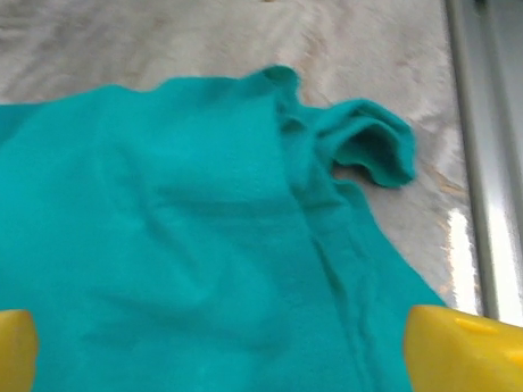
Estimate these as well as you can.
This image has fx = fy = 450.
[request] What is the remaining forward travel for the fingers to reach the shirt at (160, 257)? [millimeters]
[reply] 77 mm or so.
[request] does the gripper need to shift left to line up with the shirt at (160, 257)
Reply YES or NO.
[reply] YES.
